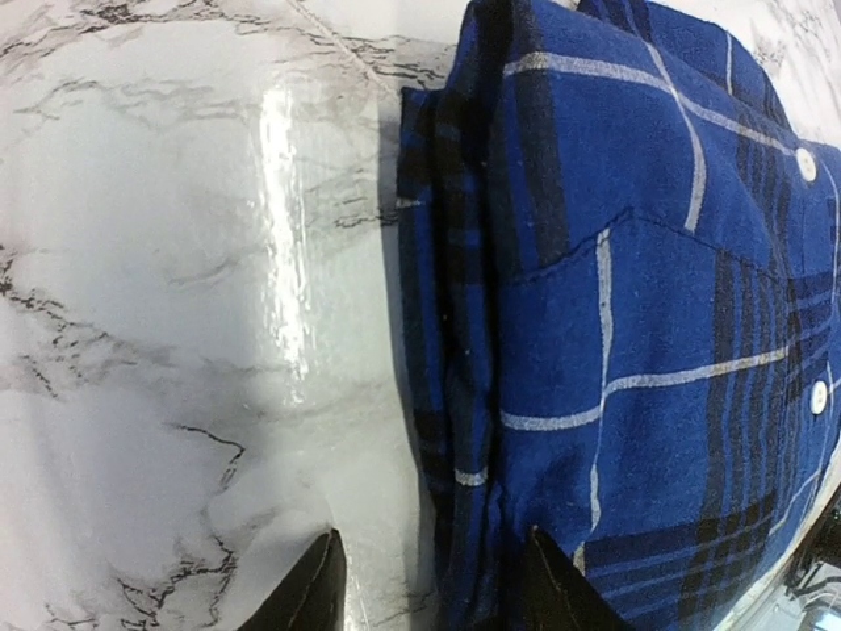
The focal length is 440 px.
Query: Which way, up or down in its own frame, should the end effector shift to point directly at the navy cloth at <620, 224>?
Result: Up
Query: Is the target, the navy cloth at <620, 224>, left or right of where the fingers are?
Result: Right
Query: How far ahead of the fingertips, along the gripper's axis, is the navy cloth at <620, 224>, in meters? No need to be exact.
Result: About 0.02 meters
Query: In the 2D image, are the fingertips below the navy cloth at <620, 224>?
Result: Yes
